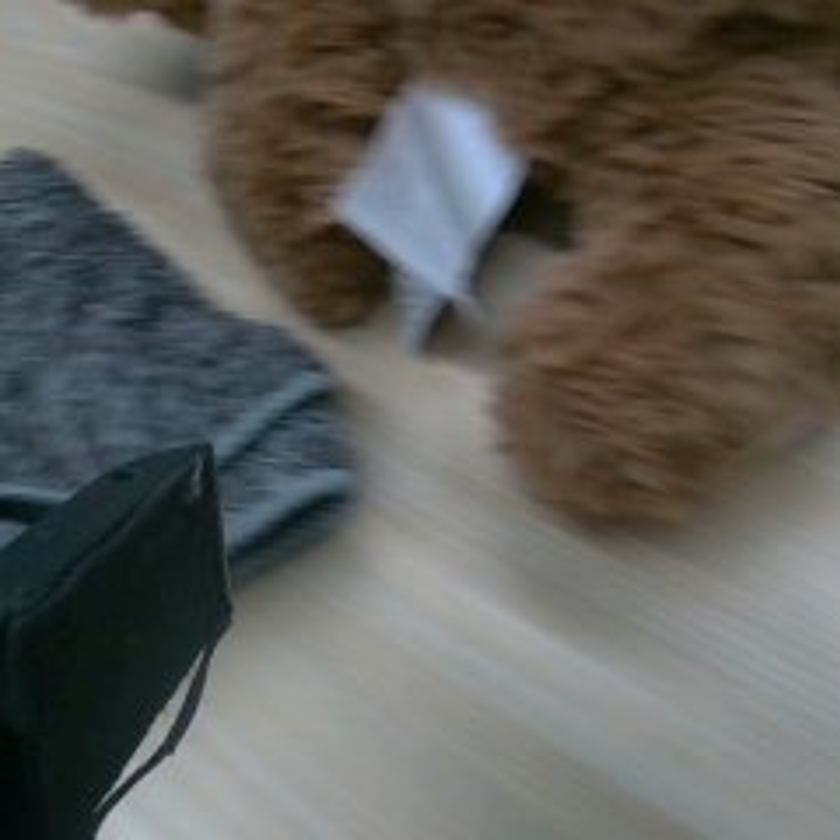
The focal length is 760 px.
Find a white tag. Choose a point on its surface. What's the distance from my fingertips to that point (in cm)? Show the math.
Where the fingertips would meet: at (569, 464), depth ≈ 11.2 cm
White tag: at (428, 190), depth ≈ 18.2 cm
Ahead = object depth − fingertip depth = 18.2 − 11.2 = 7.0 cm
Right of the fingertips ≈ -2.8 cm
Down from the fingertips ≈ -6.1 cm
Distance = √(ahead² + right² + down²) = √(7.0² + (-2.8)² + (-6.1)²) = 9.7 cm
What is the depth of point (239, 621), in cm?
15.8
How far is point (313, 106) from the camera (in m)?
0.172
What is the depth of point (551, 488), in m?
0.141
